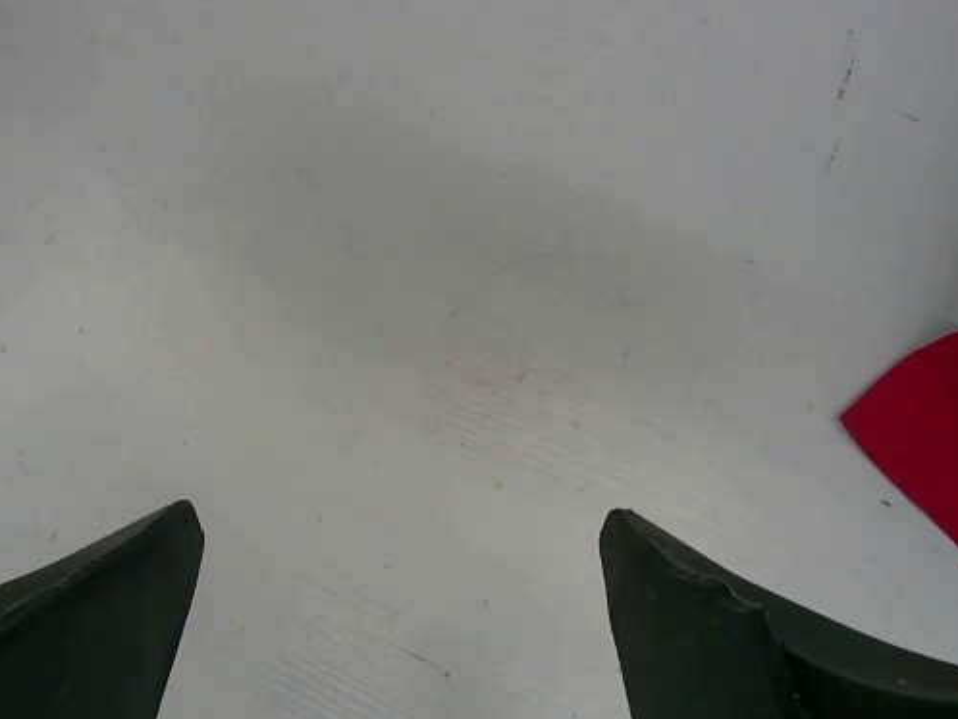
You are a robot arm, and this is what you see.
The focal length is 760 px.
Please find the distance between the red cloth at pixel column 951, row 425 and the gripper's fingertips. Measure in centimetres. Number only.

27.9

